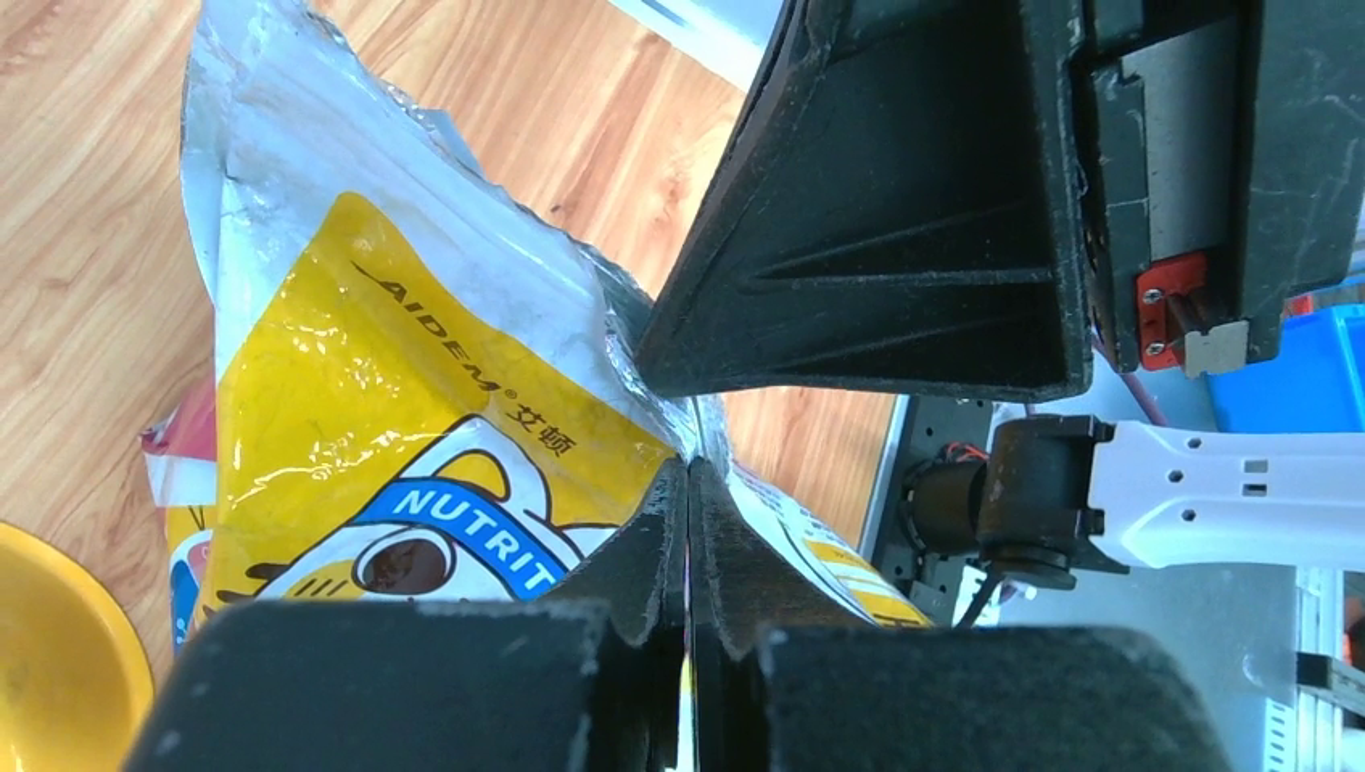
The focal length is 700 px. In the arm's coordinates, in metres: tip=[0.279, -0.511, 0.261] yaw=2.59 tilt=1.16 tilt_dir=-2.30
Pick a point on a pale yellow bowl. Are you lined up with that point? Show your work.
Pale yellow bowl: pixel (73, 658)
Where the gripper would land if it went straight down: (510, 524)
Gap right in the picture ~ -0.170 m
Gap up in the picture ~ -0.060 m
Picture right, in the arm's axes = (cos(yaw), sin(yaw)) = (cos(2.59), sin(2.59)) = (-0.852, 0.524)
Picture up, in the arm's axes = (-sin(yaw), cos(yaw)) = (-0.524, -0.852)
Move = gap right * picture right + gap up * picture up = -0.170 * (-0.852, 0.524) + (-0.060) * (-0.524, -0.852) = (0.176, -0.038) m
New position = tip + move = (0.279, -0.511) + (0.176, -0.038) = (0.455, -0.549) m
Distance to move = sqrt(0.176**2 + (-0.038)**2) = 0.180 m
Lined up (within 0.02 m)? 0.180 >= 0.02, so no
